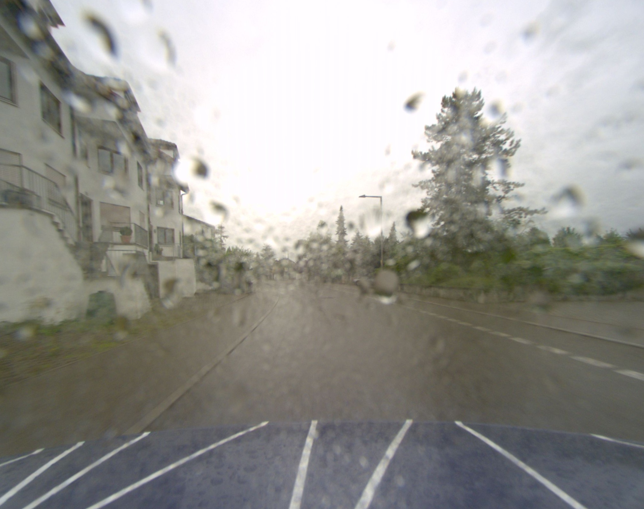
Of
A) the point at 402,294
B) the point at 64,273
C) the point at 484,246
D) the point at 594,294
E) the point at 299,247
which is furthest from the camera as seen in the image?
the point at 299,247

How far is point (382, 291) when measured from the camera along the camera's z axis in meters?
23.1

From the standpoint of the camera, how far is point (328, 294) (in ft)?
76.8

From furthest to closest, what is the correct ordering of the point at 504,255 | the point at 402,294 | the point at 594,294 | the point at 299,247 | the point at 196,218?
the point at 299,247
the point at 196,218
the point at 402,294
the point at 504,255
the point at 594,294

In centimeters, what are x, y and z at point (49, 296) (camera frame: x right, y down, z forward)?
(-739, 115, 736)

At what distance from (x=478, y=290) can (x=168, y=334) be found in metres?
12.0

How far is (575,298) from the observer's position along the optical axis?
39.3ft

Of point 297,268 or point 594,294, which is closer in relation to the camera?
point 594,294

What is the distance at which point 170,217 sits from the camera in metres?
20.8

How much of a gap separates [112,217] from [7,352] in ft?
34.7

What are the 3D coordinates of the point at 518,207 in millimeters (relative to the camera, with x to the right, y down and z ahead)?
(12021, -2784, 17700)

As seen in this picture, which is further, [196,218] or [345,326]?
[196,218]

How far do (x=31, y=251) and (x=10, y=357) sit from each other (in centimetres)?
304

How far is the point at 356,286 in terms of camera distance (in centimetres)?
3290

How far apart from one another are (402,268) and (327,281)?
26621 millimetres

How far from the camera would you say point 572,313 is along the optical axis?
9276 millimetres

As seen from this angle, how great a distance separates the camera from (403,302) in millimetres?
14957

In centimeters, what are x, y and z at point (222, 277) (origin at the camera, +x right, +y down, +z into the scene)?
(-859, 203, 2378)

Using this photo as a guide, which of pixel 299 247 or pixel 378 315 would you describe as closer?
pixel 378 315

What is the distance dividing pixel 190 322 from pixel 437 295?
12.6 m

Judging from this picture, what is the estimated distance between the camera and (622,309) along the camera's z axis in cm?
1014

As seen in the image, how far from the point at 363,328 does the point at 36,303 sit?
28.0 ft

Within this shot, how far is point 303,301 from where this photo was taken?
18334 mm
